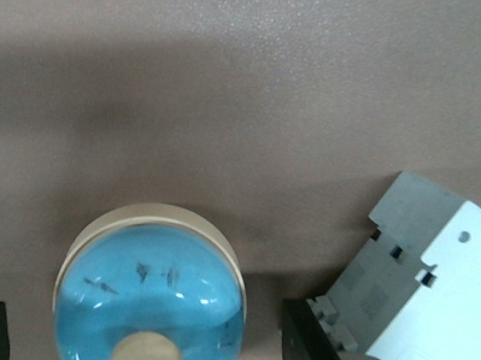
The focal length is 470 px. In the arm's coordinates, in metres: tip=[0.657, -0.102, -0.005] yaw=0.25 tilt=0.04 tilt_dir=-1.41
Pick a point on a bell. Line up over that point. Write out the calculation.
Bell: at (150, 312)
Spot straight below the gripper: (144, 308)
Offset right in the picture ≈ 0.005 m
Offset up in the picture ≈ 0.019 m
Picture right, in the arm's axes = (cos(yaw), sin(yaw)) = (cos(0.25), sin(0.25)) = (0.969, 0.247)
Picture up, in the arm's axes = (-sin(yaw), cos(yaw)) = (-0.247, 0.969)
Move = offset right × picture right + offset up × picture up = 0.005 × (0.969, 0.247) + 0.019 × (-0.247, 0.969) = (0.000, 0.020) m
New position = tip + move = (0.657, -0.102) + (0.000, 0.020) = (0.657, -0.082) m
Distance to move = √(0.000² + 0.020²) = 0.02000 m
Lined up to begin with (within 0.02 m)? 0.02000 ≥ 0.02, so no
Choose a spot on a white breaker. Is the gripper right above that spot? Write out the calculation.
White breaker: at (462, 295)
Spot straight below the gripper: (144, 308)
Offset right in the picture ≈ 0.089 m
Offset up in the picture ≈ 0.022 m
Picture right, in the arm's axes = (cos(yaw), sin(yaw)) = (cos(0.25), sin(0.25)) = (0.969, 0.247)
Picture up, in the arm's axes = (-sin(yaw), cos(yaw)) = (-0.247, 0.969)
Move = offset right × picture right + offset up × picture up = 0.089 × (0.969, 0.247) + 0.022 × (-0.247, 0.969) = (0.081, 0.043) m
New position = tip + move = (0.657, -0.102) + (0.081, 0.043) = (0.738, -0.059) m
Distance to move = √(0.081² + 0.043²) = 0.092 m
Lined up (within 0.02 m)? 0.092 ≥ 0.02, so no
